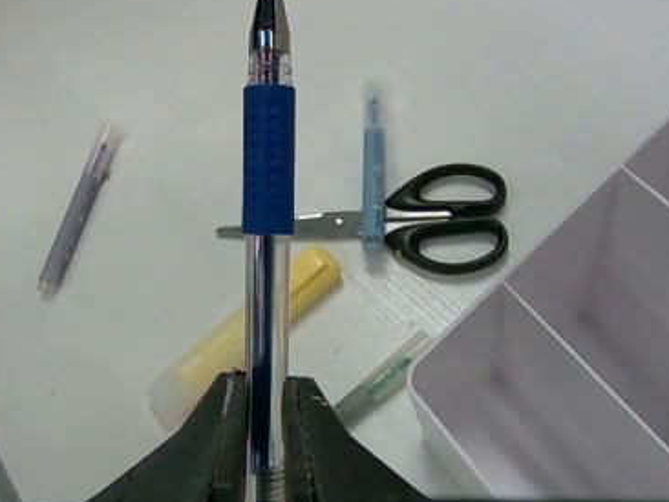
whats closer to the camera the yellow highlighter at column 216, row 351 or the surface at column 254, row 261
The surface at column 254, row 261 is nearer.

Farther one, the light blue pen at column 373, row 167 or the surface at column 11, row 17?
My answer is the surface at column 11, row 17.

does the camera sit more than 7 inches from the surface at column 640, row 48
yes

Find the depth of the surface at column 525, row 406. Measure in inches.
It's roughly 12.8 inches from the lens.

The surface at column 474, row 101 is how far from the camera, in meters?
The depth is 0.424 meters.

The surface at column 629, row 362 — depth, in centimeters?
Roughly 32.5 centimeters.

